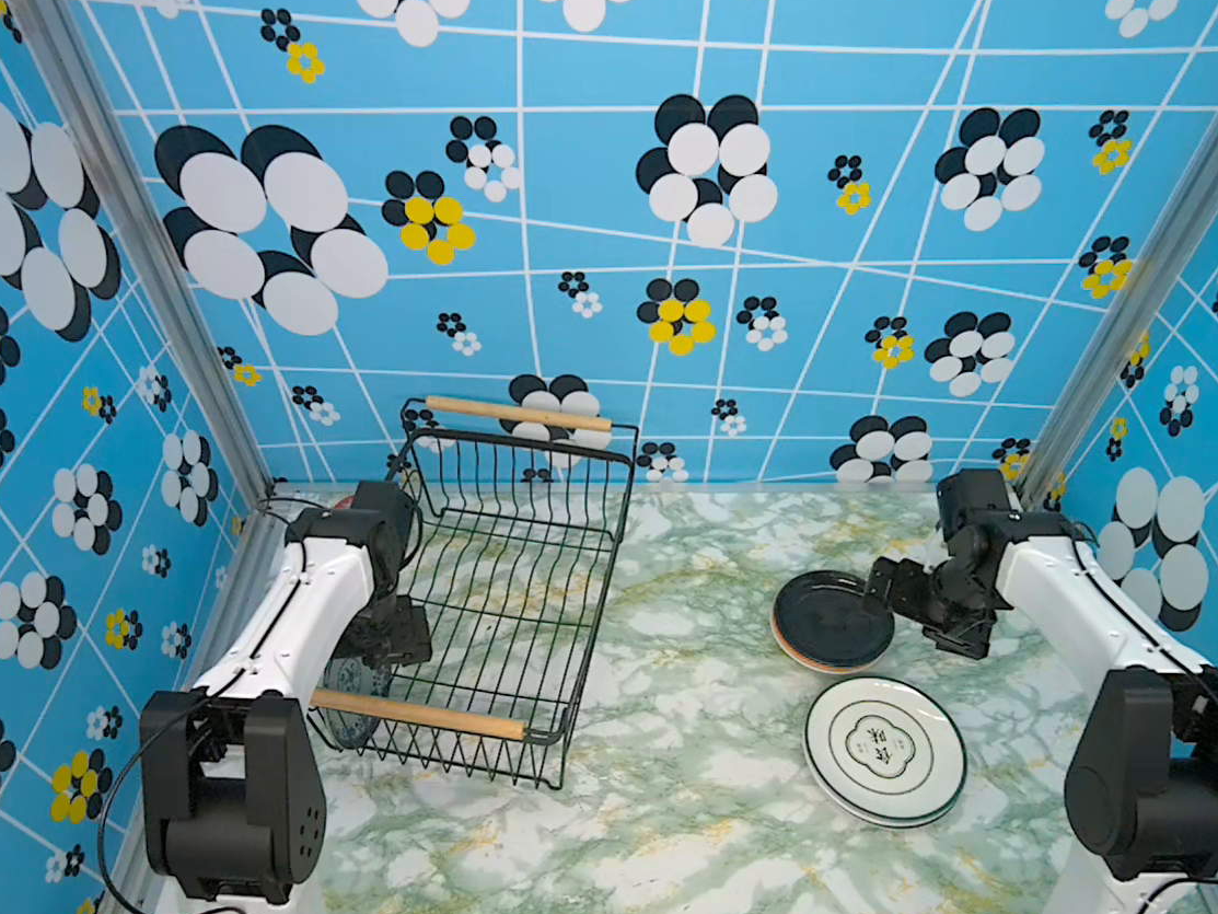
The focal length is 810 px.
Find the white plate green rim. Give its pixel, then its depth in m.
(882, 750), 0.923 m
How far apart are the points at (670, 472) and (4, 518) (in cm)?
84.0
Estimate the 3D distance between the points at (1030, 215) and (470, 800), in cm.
93.3
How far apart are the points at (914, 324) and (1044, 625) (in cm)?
56.9
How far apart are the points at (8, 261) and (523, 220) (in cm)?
51.7
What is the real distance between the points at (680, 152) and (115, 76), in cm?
59.1
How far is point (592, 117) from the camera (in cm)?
86.6
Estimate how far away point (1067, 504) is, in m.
1.196
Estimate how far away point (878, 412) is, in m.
1.172
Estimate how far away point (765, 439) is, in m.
1.199
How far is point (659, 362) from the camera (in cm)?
111.0
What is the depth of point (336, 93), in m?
0.849
